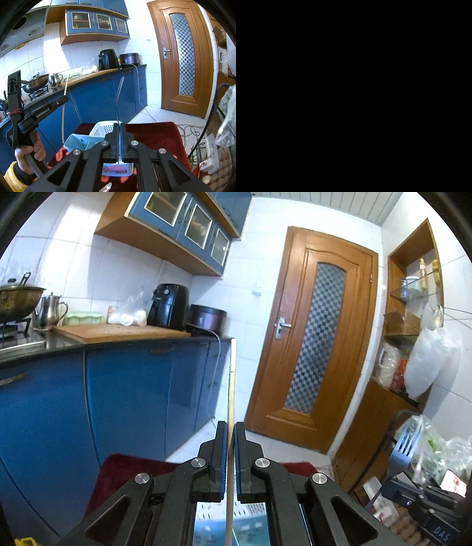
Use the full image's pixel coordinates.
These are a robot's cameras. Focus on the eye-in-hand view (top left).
depth order pixel [142, 149] vs pixel [153, 67] - farther: Pixel [153, 67]
pixel [134, 37] depth (from camera): 126.1 cm
pixel [95, 69] depth from viewpoint: 101.6 cm
pixel [84, 72] vs pixel [167, 83] closest: Pixel [84, 72]
camera range to pixel [178, 92]: 117.4 cm
